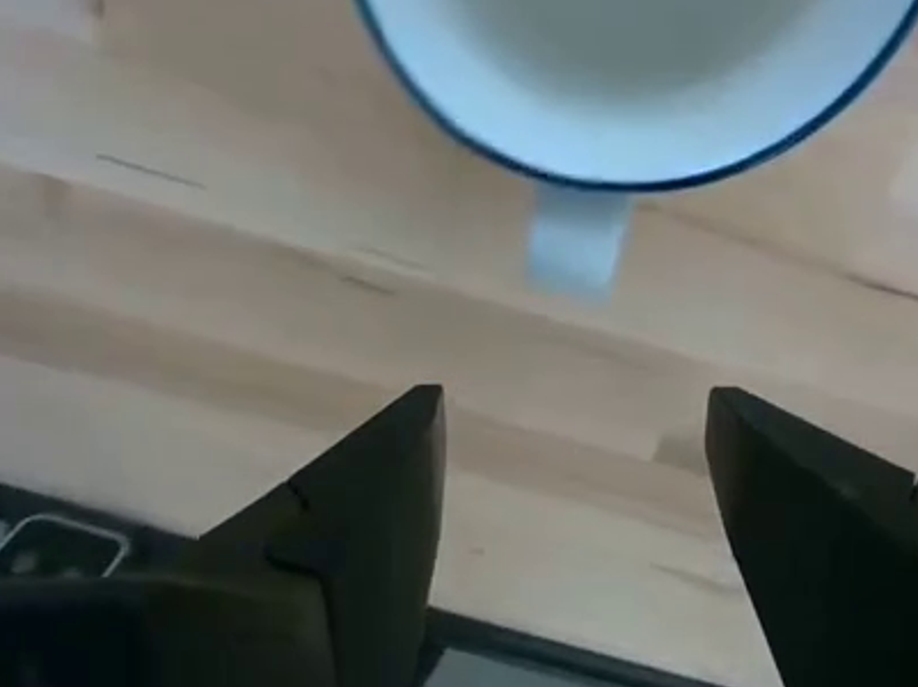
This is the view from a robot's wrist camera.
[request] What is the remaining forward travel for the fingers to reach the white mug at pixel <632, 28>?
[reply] The white mug at pixel <632, 28>: 11.8 cm.
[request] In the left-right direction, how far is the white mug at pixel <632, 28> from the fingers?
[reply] I'd say 1.9 cm right.
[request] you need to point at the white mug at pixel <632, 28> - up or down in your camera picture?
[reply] That's a move up.
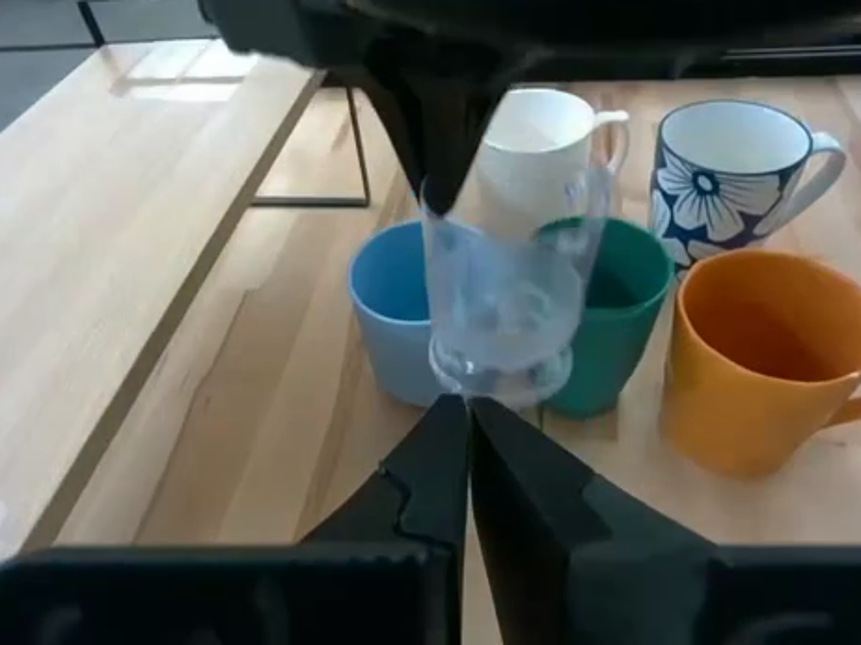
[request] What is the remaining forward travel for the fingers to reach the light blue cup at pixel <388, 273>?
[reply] The light blue cup at pixel <388, 273>: 27.7 cm.
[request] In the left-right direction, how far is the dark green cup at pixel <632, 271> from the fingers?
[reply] I'd say 11.3 cm right.
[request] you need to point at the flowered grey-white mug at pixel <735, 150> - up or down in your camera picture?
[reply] That's a move up.
